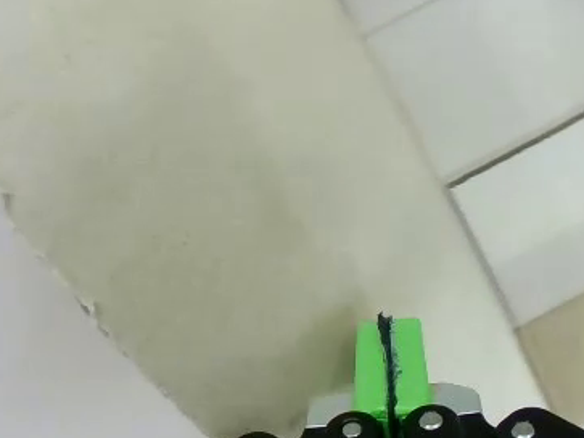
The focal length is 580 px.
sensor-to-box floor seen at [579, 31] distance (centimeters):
27.3
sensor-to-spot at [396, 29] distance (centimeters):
27.8
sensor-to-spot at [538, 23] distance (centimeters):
27.2
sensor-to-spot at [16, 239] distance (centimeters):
34.8
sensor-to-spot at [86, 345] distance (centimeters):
38.8
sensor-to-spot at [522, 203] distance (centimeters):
32.2
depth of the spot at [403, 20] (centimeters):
27.5
